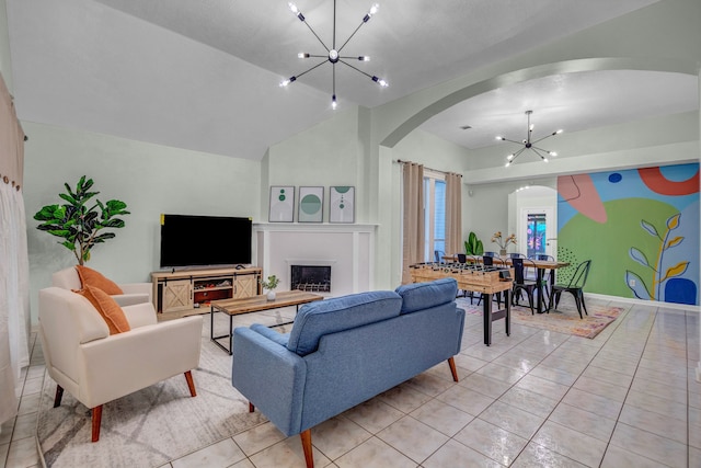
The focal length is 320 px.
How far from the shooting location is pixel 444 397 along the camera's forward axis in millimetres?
2596

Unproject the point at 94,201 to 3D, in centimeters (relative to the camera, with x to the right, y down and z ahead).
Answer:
(-351, -45, 442)

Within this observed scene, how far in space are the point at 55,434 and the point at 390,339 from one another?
2.26 meters

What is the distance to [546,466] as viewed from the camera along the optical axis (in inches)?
72.7

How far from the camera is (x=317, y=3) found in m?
3.13

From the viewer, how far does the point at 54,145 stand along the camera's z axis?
413 cm

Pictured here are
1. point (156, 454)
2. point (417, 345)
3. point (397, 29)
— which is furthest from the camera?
point (397, 29)

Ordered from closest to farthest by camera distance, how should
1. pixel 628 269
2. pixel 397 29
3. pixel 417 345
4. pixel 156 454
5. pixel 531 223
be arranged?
pixel 156 454
pixel 417 345
pixel 397 29
pixel 628 269
pixel 531 223

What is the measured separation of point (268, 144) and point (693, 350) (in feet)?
21.2

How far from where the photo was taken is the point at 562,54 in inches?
141

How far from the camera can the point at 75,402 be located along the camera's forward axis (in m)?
2.47

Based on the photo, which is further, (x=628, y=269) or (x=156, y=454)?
(x=628, y=269)

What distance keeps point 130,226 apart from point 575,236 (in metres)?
8.25

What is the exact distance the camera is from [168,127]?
473 cm

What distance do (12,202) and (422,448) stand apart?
3740 mm

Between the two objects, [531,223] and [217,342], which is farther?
[531,223]

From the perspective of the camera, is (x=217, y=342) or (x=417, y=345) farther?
(x=217, y=342)

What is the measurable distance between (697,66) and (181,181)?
6.25 m

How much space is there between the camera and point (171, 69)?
13.2ft

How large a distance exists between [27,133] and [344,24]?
406 centimetres

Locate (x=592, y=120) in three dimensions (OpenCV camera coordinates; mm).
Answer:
(4527, -2135, 6043)

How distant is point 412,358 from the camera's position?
7.99 feet

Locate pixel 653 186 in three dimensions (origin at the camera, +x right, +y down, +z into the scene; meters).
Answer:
(5.60, -0.87, 5.96)
